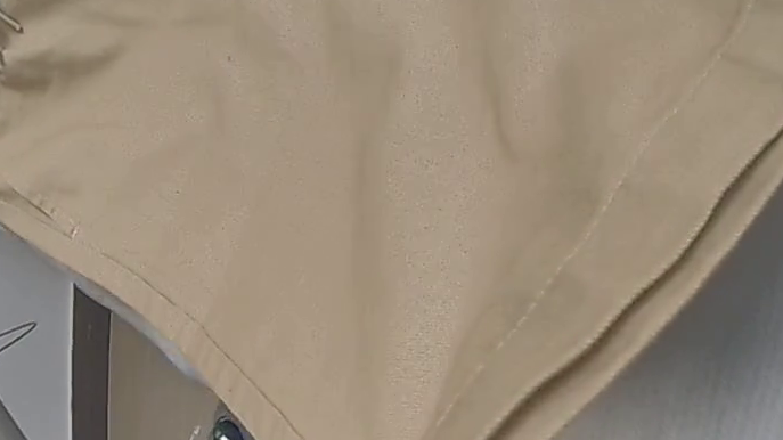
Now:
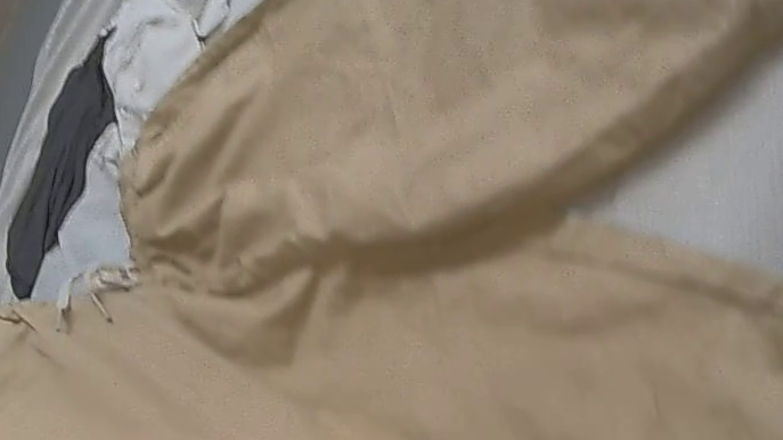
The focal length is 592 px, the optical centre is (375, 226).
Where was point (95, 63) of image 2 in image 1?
out of view
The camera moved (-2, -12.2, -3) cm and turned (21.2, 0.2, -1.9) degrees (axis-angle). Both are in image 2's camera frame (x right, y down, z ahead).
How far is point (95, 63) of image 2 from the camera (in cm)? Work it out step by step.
In image 1: out of view, so can't triangulate
Depth by eye: about 63.6 cm
